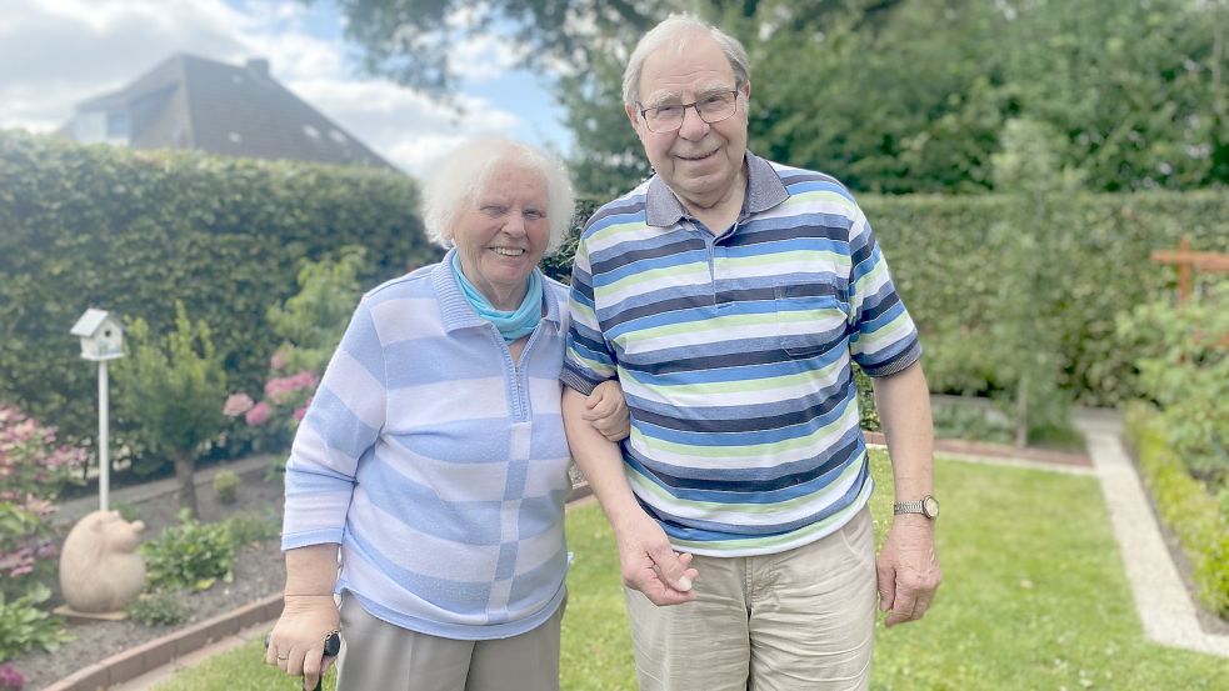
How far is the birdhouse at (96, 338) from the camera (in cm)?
418.8
